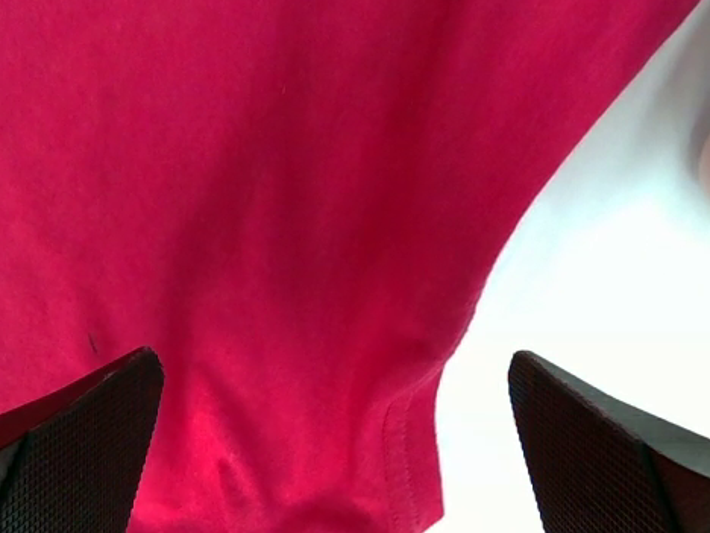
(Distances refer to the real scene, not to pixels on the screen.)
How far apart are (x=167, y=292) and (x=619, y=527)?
0.125 meters

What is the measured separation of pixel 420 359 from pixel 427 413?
29 mm

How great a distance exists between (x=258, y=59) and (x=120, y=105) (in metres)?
0.037

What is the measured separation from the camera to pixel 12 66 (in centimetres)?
14.5

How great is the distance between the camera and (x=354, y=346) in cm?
18.0

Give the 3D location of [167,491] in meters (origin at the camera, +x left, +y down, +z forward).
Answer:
(0.059, 0.071, 0.184)

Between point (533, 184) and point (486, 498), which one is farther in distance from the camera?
point (486, 498)

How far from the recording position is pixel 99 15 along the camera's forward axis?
5.72 inches

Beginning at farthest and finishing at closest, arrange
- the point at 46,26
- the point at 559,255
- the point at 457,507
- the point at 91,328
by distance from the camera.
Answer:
the point at 457,507 > the point at 559,255 > the point at 91,328 > the point at 46,26

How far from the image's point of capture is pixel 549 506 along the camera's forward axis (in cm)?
12.2

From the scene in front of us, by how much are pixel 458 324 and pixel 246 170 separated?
0.075 metres

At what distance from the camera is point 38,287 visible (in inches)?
6.28

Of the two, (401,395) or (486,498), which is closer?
(401,395)

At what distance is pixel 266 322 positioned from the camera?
0.570 feet

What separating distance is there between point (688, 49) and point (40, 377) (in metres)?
0.210

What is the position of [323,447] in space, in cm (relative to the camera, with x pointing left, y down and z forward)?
(1.0, 5.8, 19.0)

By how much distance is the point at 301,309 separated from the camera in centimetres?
17.5

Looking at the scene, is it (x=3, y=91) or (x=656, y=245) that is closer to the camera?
(x=3, y=91)

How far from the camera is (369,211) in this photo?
171 mm

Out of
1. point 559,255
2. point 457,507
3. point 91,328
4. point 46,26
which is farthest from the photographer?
point 457,507

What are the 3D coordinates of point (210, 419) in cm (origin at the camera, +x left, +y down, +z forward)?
(4.4, 4.7, 17.8)

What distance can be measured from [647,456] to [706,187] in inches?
5.10

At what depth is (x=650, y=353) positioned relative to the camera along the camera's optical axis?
0.205 metres
